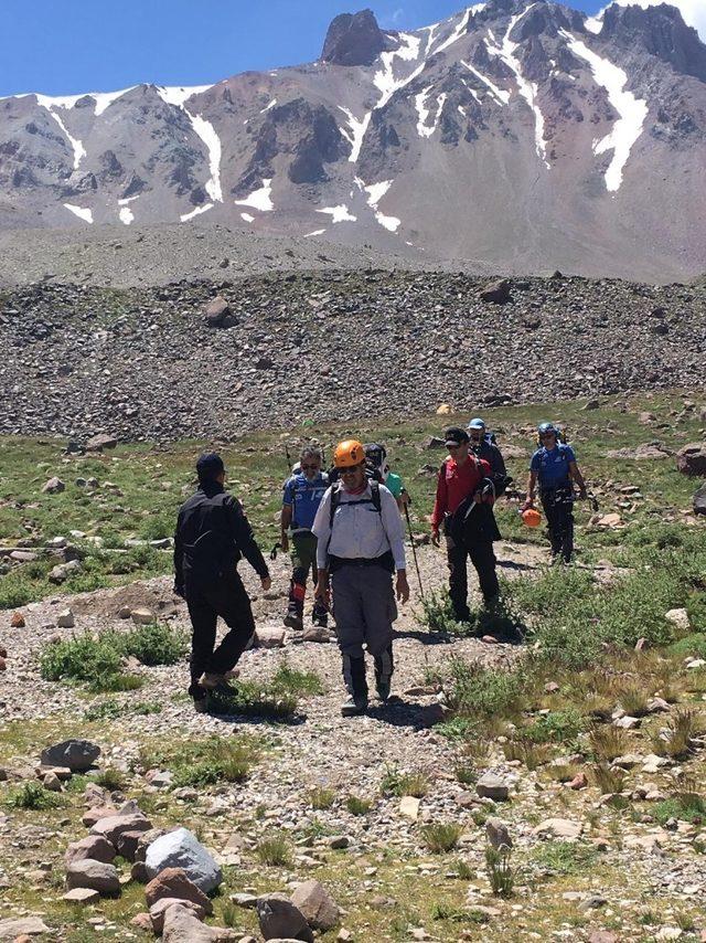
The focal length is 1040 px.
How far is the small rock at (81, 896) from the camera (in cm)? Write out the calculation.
Edge pixels: (63, 895), (99, 897)
Actual size ≈ 18.5 cm
Size in pixels = sqrt((99 - 63)^2 + (897 - 895)^2) = 36 px
Depth = focal length * actual size / size in pixels = 1040 * 18.5 / 36 = 534.4 cm
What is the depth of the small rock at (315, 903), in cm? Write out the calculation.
Edge pixels: (299, 883), (332, 928)
Actual size ≈ 27.5 cm
Size in pixels = sqrt((332 - 299)^2 + (928 - 883)^2) = 56 px
Depth = focal length * actual size / size in pixels = 1040 * 27.5 / 56 = 510.7 cm
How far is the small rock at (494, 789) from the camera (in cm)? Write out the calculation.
Edge pixels: (475, 788), (509, 788)
Actual size ≈ 21.9 cm
Size in pixels = 509 - 475 = 34 px
Depth = focal length * actual size / size in pixels = 1040 * 21.9 / 34 = 669.9 cm
